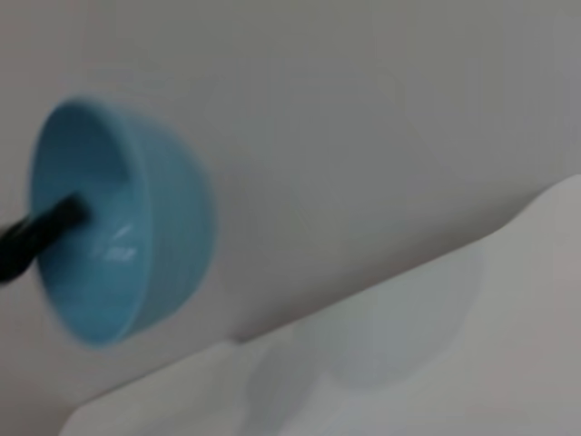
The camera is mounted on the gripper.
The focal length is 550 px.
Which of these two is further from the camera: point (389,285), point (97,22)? Point (389,285)
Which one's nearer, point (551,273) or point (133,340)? Point (551,273)
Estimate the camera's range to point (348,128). ~42.3 centimetres
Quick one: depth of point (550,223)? ~39.9 centimetres
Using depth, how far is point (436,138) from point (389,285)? ~14.2 centimetres
